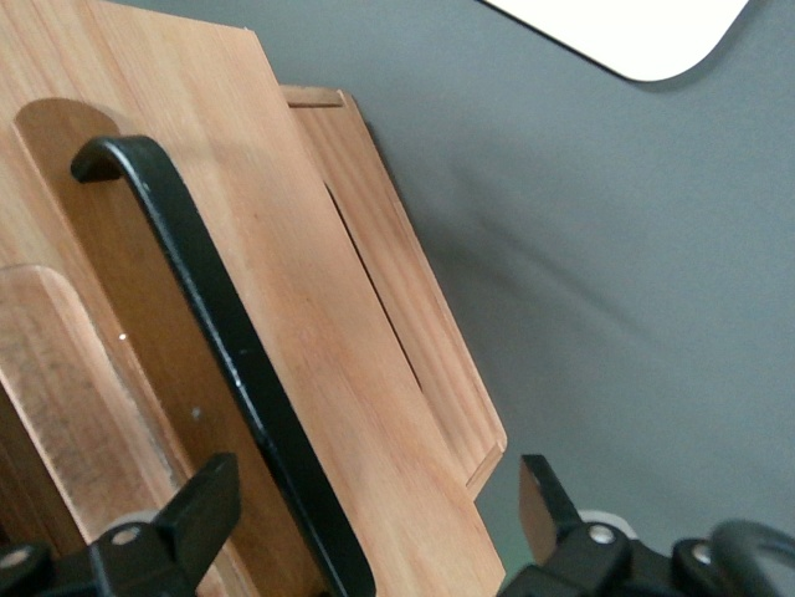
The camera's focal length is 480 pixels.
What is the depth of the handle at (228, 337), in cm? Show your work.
Real size: about 14.1 cm
Endpoints: (102, 137), (364, 553)
Size in the image = sqrt((364 - 102)^2 + (553 - 137)^2) = 492 px
Depth = focal length * real size / size in the image = 480 * 14.1 / 492 = 13.8 cm
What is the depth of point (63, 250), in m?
0.139
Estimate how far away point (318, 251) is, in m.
0.207
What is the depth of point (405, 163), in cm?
39.6
